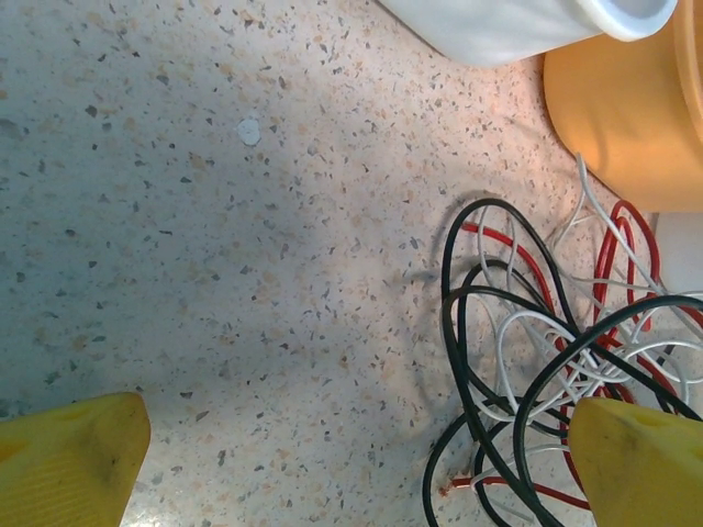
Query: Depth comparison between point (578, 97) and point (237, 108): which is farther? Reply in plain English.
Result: point (578, 97)
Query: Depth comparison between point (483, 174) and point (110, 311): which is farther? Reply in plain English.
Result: point (483, 174)
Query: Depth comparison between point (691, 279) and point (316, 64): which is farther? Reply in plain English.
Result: point (691, 279)
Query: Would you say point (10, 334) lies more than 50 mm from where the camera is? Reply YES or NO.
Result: YES
